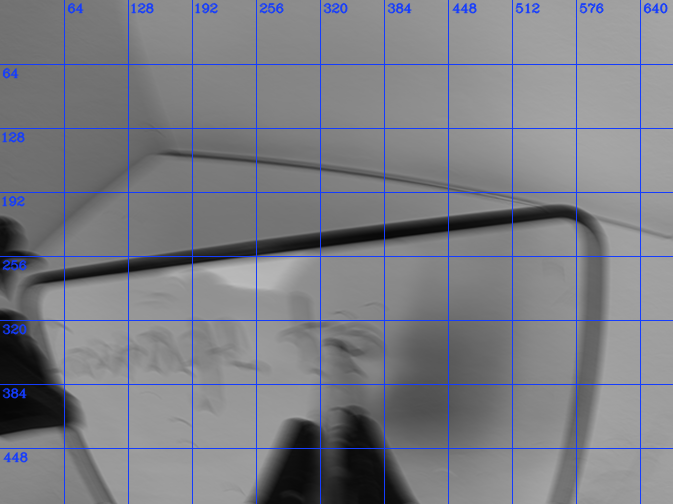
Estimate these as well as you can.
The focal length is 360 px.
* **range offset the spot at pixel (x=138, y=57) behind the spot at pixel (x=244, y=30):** 12.4cm
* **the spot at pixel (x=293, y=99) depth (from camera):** 55.6cm
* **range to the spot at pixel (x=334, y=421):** 8.8cm
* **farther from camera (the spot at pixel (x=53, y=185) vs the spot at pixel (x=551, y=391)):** The spot at pixel (x=53, y=185)
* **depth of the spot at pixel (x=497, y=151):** 46.1cm
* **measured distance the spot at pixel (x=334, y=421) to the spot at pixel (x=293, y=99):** 55.7cm
